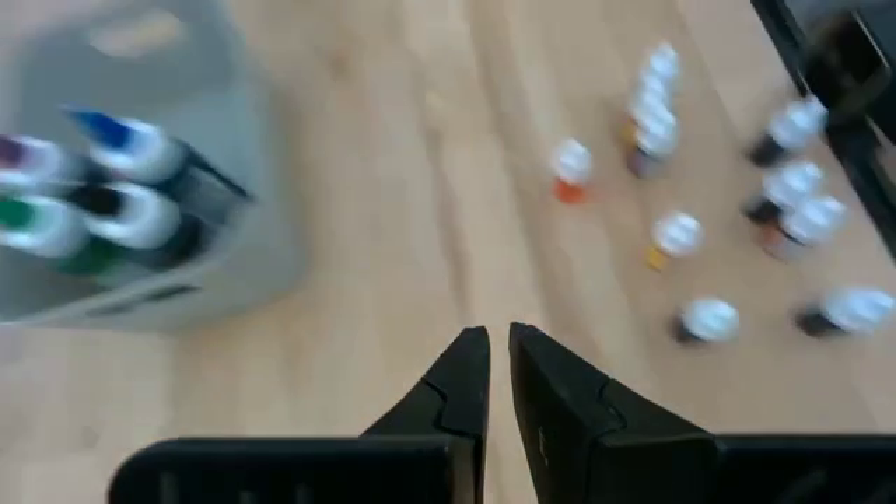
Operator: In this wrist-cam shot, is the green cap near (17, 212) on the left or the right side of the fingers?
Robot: Left
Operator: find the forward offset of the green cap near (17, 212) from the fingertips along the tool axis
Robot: ~101 millimeters
